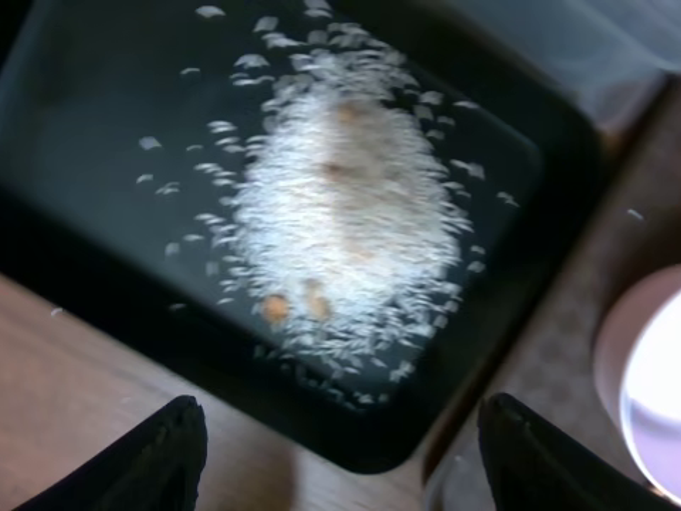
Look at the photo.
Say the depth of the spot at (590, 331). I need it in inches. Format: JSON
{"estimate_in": 9.5}
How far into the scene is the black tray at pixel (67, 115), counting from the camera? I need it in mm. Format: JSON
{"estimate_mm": 223}
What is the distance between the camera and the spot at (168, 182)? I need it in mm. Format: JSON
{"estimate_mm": 228}
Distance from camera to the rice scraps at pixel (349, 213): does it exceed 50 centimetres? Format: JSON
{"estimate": false}
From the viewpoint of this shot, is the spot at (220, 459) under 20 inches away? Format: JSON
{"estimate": true}
